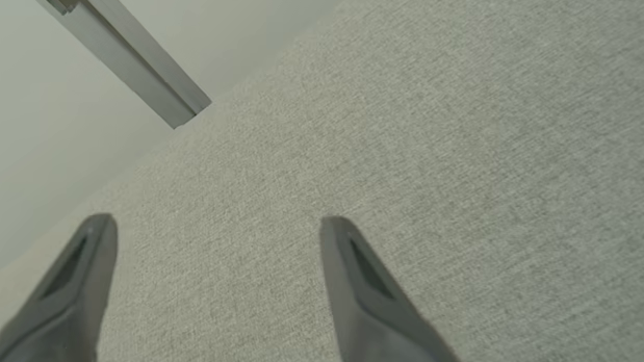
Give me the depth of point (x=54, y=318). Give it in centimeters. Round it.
7 centimeters
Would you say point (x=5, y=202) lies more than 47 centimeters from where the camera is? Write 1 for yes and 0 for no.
1
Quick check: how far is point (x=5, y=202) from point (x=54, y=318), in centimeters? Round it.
83 centimeters
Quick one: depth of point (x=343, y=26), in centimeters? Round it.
38 centimeters
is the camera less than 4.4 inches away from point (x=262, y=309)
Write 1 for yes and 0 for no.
0
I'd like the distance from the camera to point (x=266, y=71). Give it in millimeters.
414 millimeters
